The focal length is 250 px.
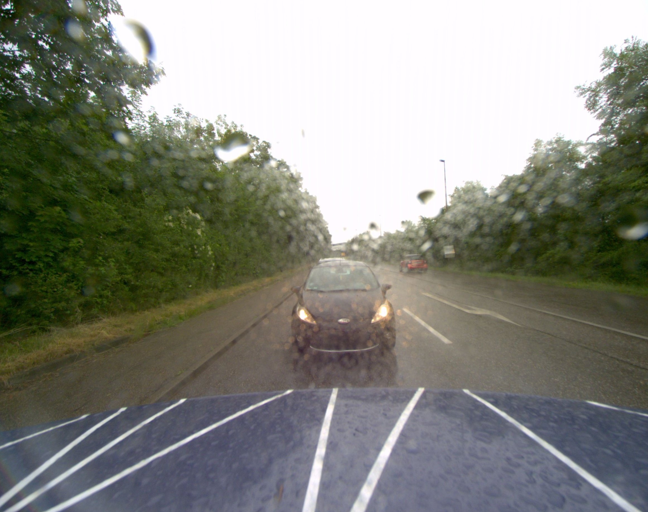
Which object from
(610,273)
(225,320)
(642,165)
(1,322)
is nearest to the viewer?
(1,322)

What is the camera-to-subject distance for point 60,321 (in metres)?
5.05

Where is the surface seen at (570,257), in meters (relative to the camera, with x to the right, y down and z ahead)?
(11.46, 0.09, 11.20)

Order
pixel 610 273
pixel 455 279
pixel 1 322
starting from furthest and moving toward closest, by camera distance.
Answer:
pixel 455 279 > pixel 610 273 > pixel 1 322

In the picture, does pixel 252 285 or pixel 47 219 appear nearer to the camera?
pixel 47 219

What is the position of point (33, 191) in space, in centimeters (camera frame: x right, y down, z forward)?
(-500, -110, 469)

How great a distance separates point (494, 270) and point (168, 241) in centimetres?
1842

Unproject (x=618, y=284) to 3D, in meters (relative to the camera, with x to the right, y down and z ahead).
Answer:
(11.66, 1.13, 9.44)

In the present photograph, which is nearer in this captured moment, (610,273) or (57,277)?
(57,277)

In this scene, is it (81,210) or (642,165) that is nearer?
(81,210)

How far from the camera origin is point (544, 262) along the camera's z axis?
12346 millimetres

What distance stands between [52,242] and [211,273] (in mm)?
5372

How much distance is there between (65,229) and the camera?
527 centimetres

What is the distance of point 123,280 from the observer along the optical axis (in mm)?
6771

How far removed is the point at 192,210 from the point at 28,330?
302 inches

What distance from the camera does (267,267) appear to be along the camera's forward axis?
746 inches

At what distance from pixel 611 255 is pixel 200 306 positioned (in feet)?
50.7

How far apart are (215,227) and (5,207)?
749 centimetres

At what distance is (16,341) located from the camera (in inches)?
180

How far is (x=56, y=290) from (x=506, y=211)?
65.1 feet

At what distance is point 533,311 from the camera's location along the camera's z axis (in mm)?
6521

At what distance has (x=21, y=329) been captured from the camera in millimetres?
4637

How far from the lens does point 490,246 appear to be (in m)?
20.3
